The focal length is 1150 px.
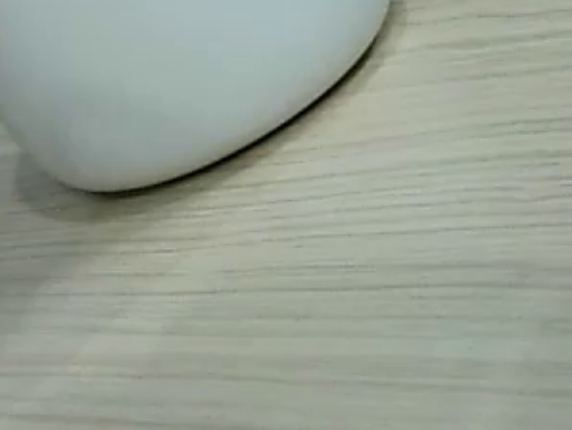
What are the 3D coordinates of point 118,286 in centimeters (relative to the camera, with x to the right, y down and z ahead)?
(-2.6, 1.1, 17.4)

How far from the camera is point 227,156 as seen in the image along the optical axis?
0.629 feet

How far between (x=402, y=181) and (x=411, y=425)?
1.91 inches

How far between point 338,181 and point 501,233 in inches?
1.38

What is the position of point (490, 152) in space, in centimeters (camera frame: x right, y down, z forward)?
(2.8, -0.9, 15.4)

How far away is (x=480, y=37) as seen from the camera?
0.185 m

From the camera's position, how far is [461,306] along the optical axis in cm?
13.0

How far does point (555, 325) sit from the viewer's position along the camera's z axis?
0.120 meters

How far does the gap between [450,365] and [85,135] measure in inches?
3.33

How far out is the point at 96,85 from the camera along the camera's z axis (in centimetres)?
17.5

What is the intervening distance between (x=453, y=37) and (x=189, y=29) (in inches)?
1.85

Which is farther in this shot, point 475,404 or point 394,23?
point 394,23

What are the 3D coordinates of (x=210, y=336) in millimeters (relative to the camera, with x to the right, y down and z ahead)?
(-10, 16, 150)

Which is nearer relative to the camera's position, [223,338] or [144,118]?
[223,338]

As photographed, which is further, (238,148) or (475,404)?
(238,148)

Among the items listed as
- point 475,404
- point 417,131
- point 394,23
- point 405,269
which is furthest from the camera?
point 394,23

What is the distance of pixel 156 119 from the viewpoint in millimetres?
179

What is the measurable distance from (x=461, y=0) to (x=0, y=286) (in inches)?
3.80

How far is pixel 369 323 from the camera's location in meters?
0.135

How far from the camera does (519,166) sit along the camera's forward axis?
148 mm

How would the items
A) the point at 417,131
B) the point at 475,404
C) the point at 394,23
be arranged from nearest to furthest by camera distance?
1. the point at 475,404
2. the point at 417,131
3. the point at 394,23

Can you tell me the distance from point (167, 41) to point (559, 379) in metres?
0.086

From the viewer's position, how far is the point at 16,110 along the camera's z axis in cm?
18.7
